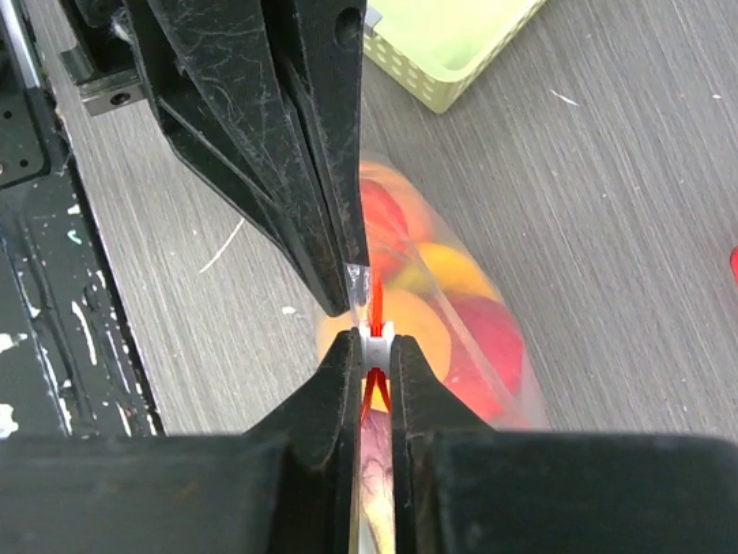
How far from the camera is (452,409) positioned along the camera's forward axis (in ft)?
0.297

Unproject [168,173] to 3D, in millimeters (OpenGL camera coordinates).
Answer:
(-154, 79, -413)

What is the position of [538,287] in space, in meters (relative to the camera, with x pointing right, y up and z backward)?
(0.129, -0.008, -0.403)

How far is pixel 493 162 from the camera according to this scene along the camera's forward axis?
412 mm

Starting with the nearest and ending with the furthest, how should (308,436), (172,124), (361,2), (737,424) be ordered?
1. (308,436)
2. (361,2)
3. (172,124)
4. (737,424)

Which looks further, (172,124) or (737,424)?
(737,424)

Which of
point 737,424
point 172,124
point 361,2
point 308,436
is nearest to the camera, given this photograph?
point 308,436

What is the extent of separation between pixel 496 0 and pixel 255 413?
37.1 centimetres

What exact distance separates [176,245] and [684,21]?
440mm

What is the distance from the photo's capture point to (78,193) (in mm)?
414

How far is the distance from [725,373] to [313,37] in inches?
16.47

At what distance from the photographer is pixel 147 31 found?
0.121 m

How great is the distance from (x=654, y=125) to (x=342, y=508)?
17.24 inches

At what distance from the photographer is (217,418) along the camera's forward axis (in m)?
0.398

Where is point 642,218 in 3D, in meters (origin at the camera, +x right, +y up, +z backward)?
(0.212, 0.045, -0.407)

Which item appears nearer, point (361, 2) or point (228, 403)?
point (361, 2)

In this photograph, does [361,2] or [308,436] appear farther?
[361,2]

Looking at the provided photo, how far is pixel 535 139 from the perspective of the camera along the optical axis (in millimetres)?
413

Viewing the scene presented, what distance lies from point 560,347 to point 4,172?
1.441ft

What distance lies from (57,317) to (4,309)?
39 mm

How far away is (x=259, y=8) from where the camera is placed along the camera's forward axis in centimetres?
10.7

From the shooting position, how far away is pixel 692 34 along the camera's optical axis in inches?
16.50

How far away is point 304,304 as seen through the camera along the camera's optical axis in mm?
404
